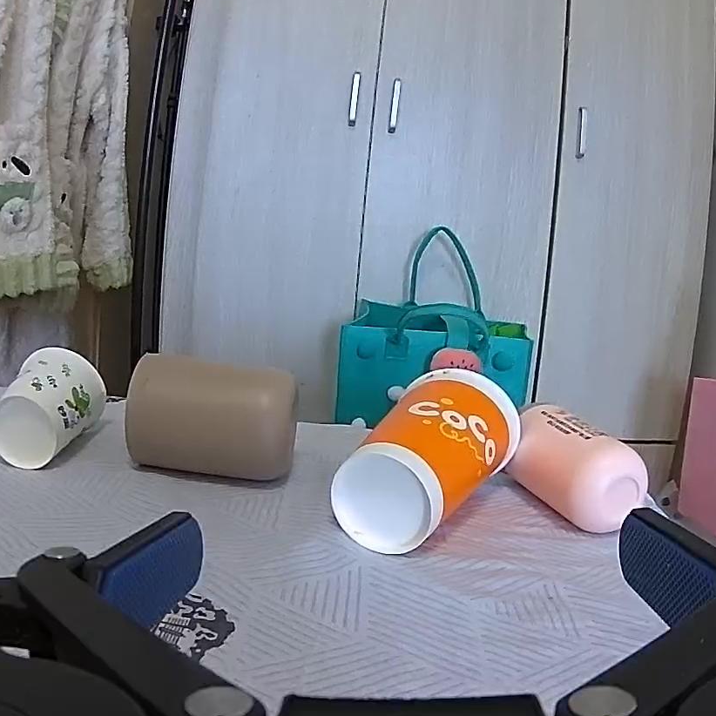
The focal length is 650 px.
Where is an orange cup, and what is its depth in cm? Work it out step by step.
Position in the image: (451, 433)
Endpoints: (382, 419), (463, 500)
Size in the image = √((463 − 382)² + (500 − 419)²) = 115 px
Real size ≈ 6.4 cm
Distance from the camera = focal length × real size ÷ size in the image = 650 × 6.4 ÷ 115 = 36.2 cm
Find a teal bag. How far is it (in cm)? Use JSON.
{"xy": [388, 347], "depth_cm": 94.4}
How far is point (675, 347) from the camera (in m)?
1.219
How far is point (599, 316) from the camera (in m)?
1.182
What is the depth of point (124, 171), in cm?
99.5
